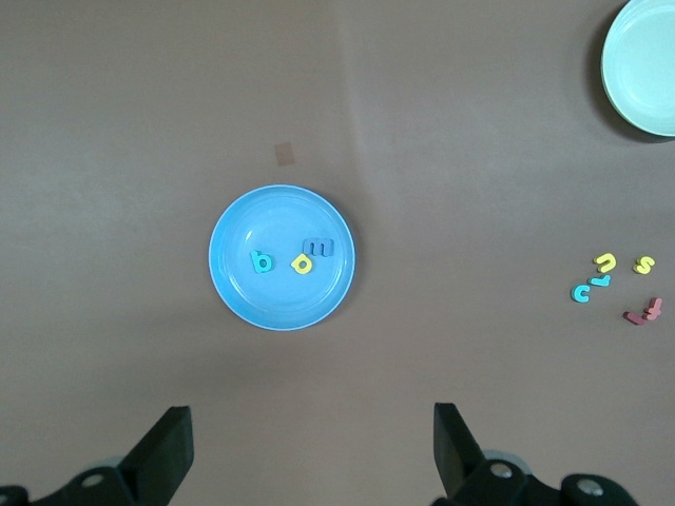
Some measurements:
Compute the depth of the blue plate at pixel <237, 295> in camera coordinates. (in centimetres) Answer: It's roughly 56.9 cm from the lens.
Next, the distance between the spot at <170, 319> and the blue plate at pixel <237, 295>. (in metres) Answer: Roughly 0.110 m in a straight line.
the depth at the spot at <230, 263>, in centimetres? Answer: About 56.6 cm from the camera.
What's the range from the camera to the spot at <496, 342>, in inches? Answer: The camera is 23.0 in from the spot at <496, 342>.
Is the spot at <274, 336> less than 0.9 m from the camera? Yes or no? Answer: Yes
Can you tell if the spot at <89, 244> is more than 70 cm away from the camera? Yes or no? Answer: No
